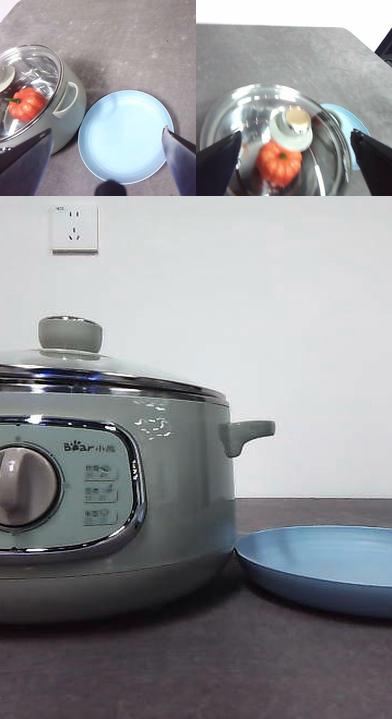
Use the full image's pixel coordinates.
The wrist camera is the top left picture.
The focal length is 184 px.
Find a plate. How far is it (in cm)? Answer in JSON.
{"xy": [125, 136], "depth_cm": 39.4}
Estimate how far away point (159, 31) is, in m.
0.522
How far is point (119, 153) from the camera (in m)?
0.380
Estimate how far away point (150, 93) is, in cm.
43.0
